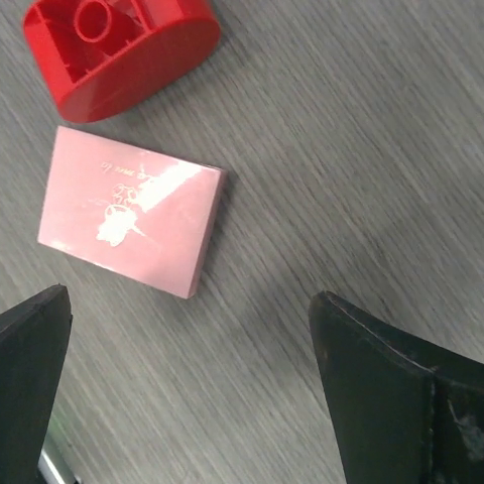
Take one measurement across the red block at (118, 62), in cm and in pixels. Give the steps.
Actual size ≈ 5.8 cm
Endpoints: (36, 62), (202, 62)
Size in the image = 202 - 36 = 166 px
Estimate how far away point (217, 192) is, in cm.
16.2
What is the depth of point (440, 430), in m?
0.071
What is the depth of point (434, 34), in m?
0.139
